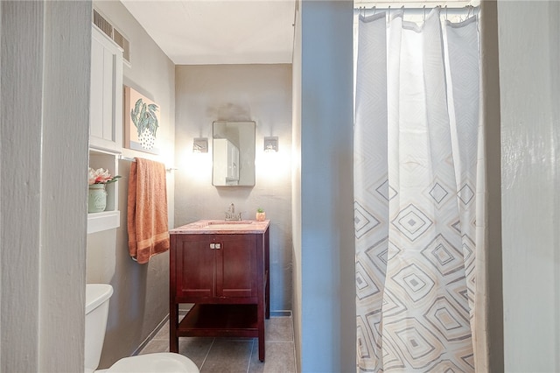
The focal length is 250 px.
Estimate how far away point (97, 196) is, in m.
1.184
